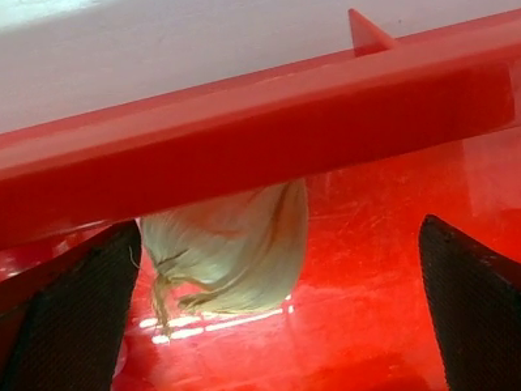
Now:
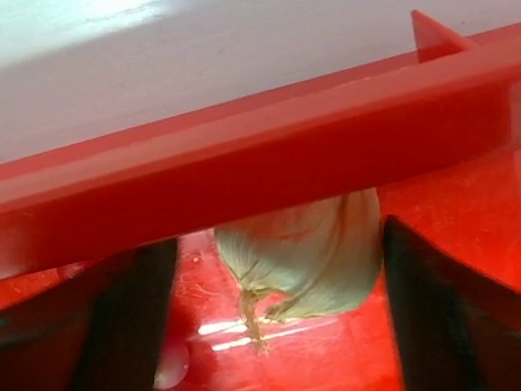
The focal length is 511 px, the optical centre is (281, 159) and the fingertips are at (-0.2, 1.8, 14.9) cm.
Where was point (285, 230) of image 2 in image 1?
[221, 225]
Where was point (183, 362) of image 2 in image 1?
[121, 355]
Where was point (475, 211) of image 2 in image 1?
[411, 206]
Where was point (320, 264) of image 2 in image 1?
[254, 257]
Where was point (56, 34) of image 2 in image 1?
out of view
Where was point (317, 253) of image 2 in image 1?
[252, 246]
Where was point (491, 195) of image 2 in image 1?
[425, 191]
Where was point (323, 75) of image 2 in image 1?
[259, 70]
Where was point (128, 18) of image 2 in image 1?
[64, 2]
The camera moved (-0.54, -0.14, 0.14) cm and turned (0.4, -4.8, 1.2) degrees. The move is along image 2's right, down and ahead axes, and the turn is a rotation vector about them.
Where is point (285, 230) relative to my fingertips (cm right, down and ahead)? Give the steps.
In image 1: (221, 225)
Lens distortion: small
Corrected for the turn = (221, 225) rotated by (-0.4, 4.8, -1.2) degrees = (265, 229)
Disparity in x = 265 - 285 = -20 px
Pixels from centre = 265 - 281 = -16 px
Depth = (focal length · move right - pixels from centre · move ahead) / disparity = (511 · (-0.54) - (-16) · 0.14) / (-20) = (-275.94 - (-2.24)) / (-20) = -273.7 / (-20) = 13.7 cm
Right of the camera = (x - centre x) · depth / focal length = (285 - 281) · 13.7 / 511 = 0.1 cm
Down from the camera = (y - centre y) · depth / focal length = (230 - 159) · 13.7 / 511 = 1.9 cm
Offset = (right, down, depth) - fingertips = (0.1, 1.9, 13.7) - (-0.2, 1.8, 14.9) = (0.3, 0.1, -1.2) cm
Would closing now pinch that exact spot? yes
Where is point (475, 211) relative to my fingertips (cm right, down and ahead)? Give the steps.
In image 1: (411, 206)
Lens distortion: small, but the point shifts too little to triangulate reliably
Depth by eye ≈ 17.1 cm
Right of the camera = (x - centre x) · depth / focal length = (475 - 281) · 17.1 / 511 = 6.5 cm
Down from the camera = (y - centre y) · depth / focal length = (211 - 159) · 17.1 / 511 = 1.7 cm
Offset = (right, down, depth) - fingertips = (6.5, 1.7, 17.1) - (-0.2, 1.8, 14.9) = (6.7, -0.1, 2.2) cm
Would closing now pinch that exact spot? no
